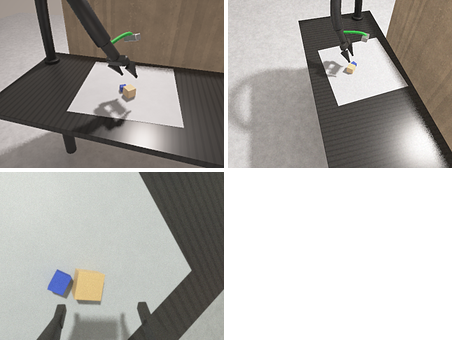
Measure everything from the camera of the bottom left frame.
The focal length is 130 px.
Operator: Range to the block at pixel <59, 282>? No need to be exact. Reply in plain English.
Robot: In this image, the depth of the block at pixel <59, 282> is roughly 179 mm.
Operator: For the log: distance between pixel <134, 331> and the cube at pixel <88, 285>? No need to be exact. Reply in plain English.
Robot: A straight line from pixel <134, 331> to the cube at pixel <88, 285> would be 160 mm long.
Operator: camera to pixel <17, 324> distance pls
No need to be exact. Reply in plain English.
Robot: In camera coordinates, pixel <17, 324> has a depth of 180 mm.
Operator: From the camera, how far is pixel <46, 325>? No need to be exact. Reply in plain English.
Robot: Pixel <46, 325> has a depth from the camera of 196 mm.
